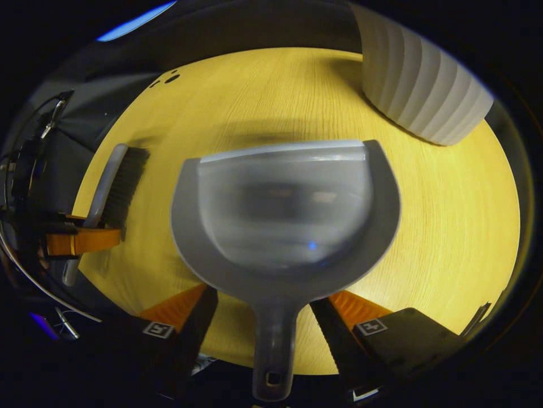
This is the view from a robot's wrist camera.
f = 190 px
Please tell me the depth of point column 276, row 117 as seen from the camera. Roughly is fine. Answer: 21 centimetres.
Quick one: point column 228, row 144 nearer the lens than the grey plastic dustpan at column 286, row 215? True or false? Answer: False.
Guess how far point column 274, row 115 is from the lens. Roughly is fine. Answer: 21 centimetres.
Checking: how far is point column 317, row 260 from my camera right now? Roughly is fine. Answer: 14 centimetres.
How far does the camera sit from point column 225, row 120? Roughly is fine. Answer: 22 centimetres.
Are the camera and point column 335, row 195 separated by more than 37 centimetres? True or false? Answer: False.
